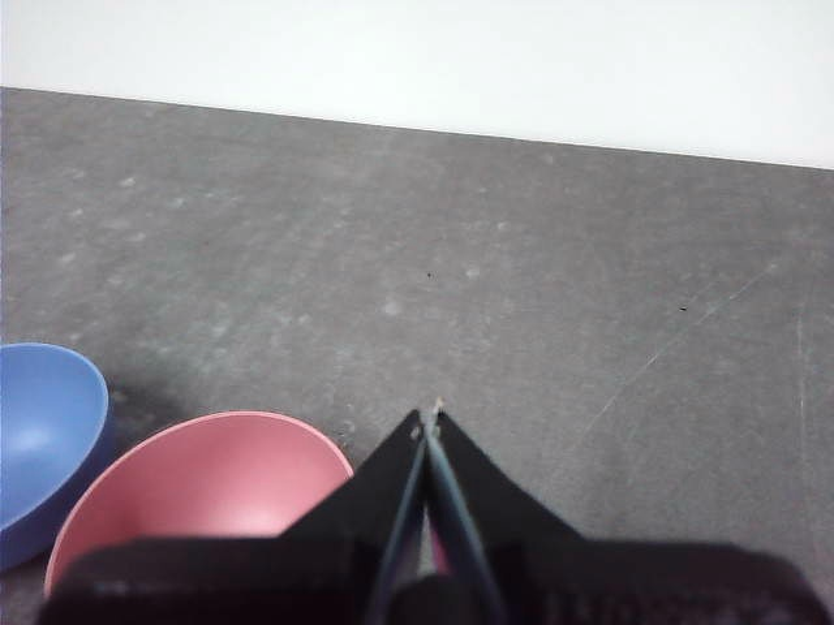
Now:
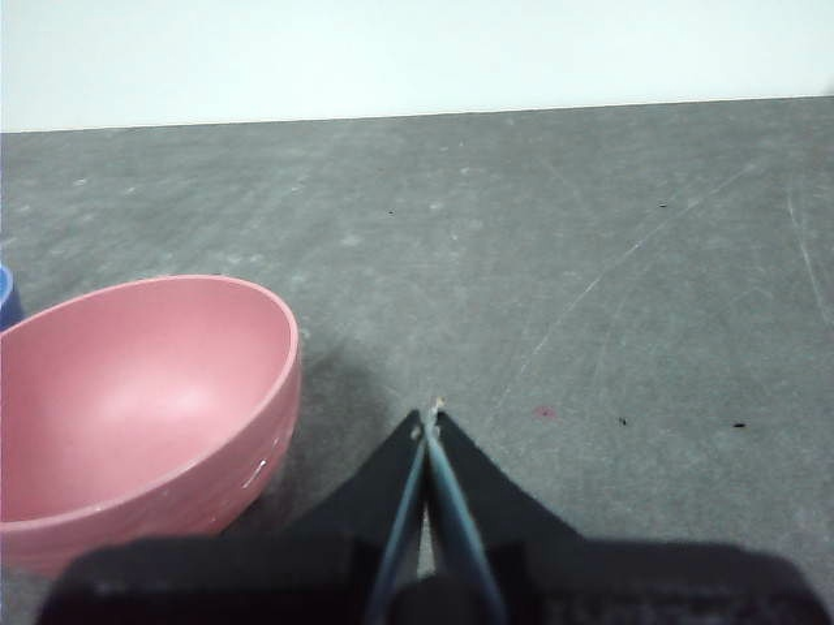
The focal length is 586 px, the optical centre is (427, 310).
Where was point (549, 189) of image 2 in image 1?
[580, 267]
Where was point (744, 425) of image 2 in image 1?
hidden
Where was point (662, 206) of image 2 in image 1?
[683, 309]
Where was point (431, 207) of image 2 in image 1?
[468, 274]
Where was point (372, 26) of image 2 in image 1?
[424, 43]
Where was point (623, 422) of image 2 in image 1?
hidden
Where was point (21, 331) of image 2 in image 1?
[127, 462]
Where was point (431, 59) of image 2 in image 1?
[480, 82]
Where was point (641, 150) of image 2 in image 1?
[673, 224]
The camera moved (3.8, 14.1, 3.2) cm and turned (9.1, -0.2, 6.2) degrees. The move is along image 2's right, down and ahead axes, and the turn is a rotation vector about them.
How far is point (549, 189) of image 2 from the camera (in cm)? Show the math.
In image 1: (580, 267)
Lens distortion: small
Without the rotation = (580, 267) rotated by (-9.1, 0.2, -6.2) degrees = (581, 344)
Parallax in y = 344 - 189 = 155 px
Pixels from centre = 344 - 310 = 34 px
Depth = (focal length · move down - pixels from centre · move ahead) / parallax = (586 · 14.1 - 34 · 3.2) / 155 = (8262.6 - 108.8) / 155 = 8153.8 / 155 = 52.6 cm
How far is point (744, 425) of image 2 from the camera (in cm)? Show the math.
In image 1: hidden, so can't triangulate
Depth ≈ 28.1 cm
